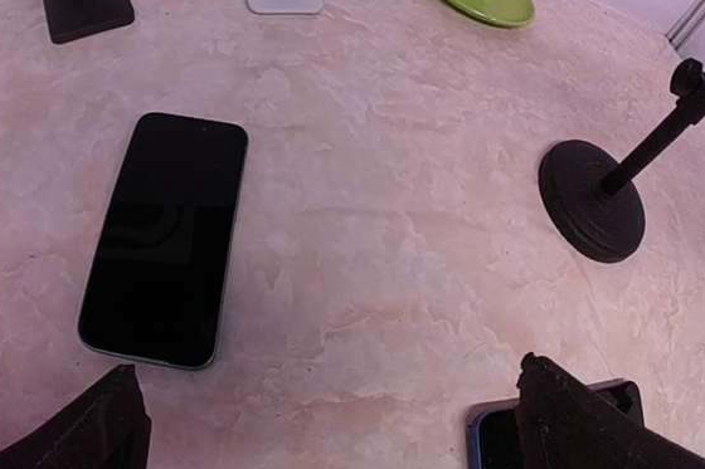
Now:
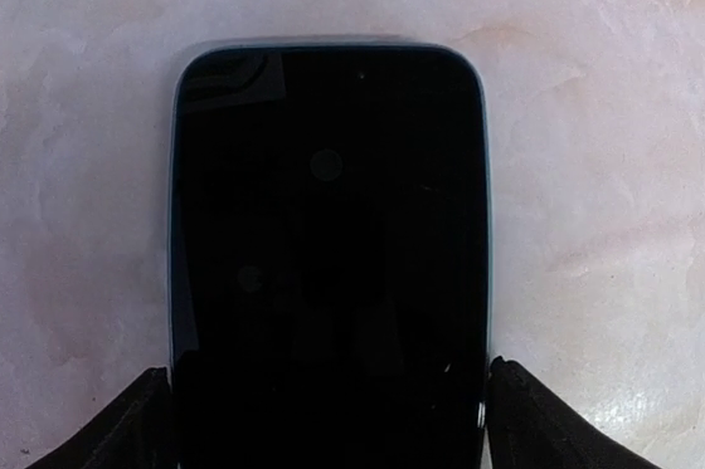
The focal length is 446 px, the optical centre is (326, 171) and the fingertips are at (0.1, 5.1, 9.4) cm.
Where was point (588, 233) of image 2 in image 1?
[323, 204]
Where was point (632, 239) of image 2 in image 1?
[348, 212]
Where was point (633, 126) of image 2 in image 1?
[355, 170]
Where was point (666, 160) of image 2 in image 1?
[374, 187]
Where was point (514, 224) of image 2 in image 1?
[285, 193]
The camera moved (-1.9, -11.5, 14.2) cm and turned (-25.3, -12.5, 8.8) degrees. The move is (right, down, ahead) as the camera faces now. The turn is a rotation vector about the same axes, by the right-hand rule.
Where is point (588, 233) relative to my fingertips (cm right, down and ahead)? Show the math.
In image 1: (323, 204)
Lens distortion: noticeable, but triangulation still works here
Corrected for the turn = (323, 204) rotated by (25.3, 12.5, -8.8) degrees = (416, -11)
Parallax in y = -11 − 233 = -244 px
Pixels from centre = -11 − 171 = -182 px
Depth = (focal length × move down − pixels from centre × move ahead) ÷ parallax = (446 × (-11.5) − (-182) × 14.2) ÷ (-244) = (-5129 − (-2584.4)) ÷ (-244) = -2544.6 ÷ (-244) = 10.4 cm
Right of the camera ≈ 7.0 cm
Down from the camera ≈ 1.7 cm
Offset = (right, down, depth) − fingertips = (7.0, 1.7, 10.4) − (0.1, 5.1, 9.4) = (6.9, -3.4, 1.0) cm
Between the fingers? no
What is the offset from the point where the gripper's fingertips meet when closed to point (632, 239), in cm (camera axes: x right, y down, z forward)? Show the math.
In image 1: (348, 212)
Lens distortion: noticeable, but triangulation still works here
Corrected for the turn = (348, 212) rotated by (25.3, 12.5, -8.8) degrees = (444, -7)
Parallax in y = -7 − 239 = -246 px
Pixels from centre = -7 − 171 = -178 px
Depth = (focal length × move down − pixels from centre × move ahead) ÷ parallax = (446 × (-11.5) − (-178) × 14.2) ÷ (-246) = (-5129 − (-2527.6)) ÷ (-246) = -2601.4 ÷ (-246) = 10.6 cm
Right of the camera ≈ 8.8 cm
Down from the camera ≈ 2.0 cm
Offset = (right, down, depth) − fingertips = (8.8, 2.0, 10.6) − (0.1, 5.1, 9.4) = (8.7, -3.1, 1.2) cm
Between the fingers? no
